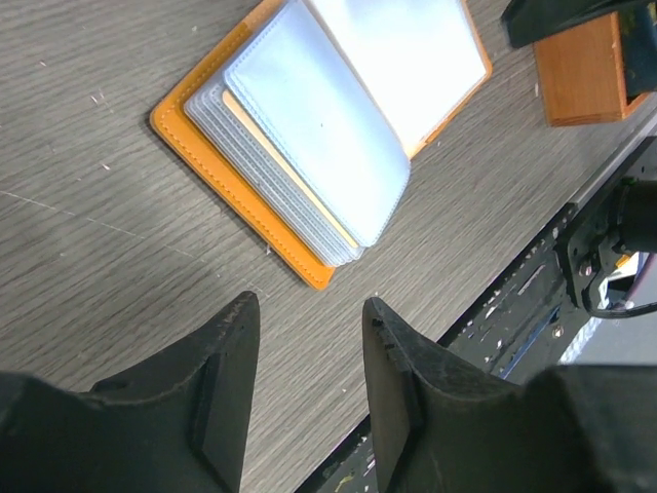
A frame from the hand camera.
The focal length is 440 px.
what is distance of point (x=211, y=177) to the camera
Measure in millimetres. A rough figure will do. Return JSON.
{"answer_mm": 168}
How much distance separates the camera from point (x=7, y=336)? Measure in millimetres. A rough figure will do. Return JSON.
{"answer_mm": 138}
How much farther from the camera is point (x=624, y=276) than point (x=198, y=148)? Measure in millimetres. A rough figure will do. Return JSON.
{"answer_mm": 261}
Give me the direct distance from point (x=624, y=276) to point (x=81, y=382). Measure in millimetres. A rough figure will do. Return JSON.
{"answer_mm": 458}
